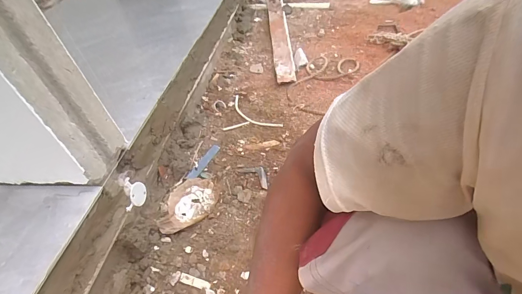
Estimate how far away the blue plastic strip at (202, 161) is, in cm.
99.6
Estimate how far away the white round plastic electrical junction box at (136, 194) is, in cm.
82.0
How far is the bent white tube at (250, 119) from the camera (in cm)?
114.4
